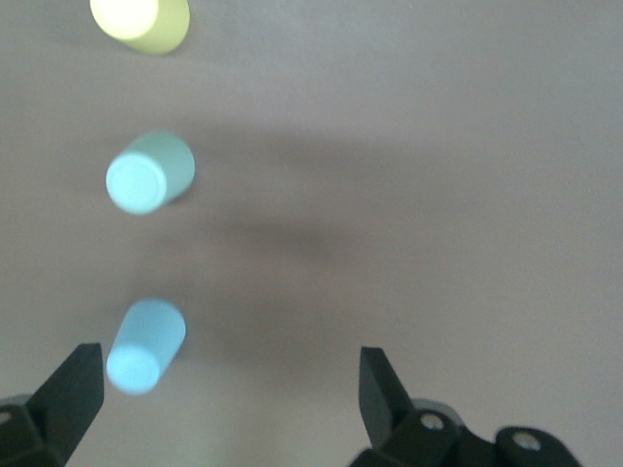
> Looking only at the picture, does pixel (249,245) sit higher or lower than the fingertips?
Higher.
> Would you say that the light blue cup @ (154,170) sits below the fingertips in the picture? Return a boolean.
False.
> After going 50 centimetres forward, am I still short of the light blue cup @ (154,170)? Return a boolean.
False
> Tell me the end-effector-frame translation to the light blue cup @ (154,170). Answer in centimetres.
Left: 8.3 centimetres / up: 5.8 centimetres / forward: 22.9 centimetres.
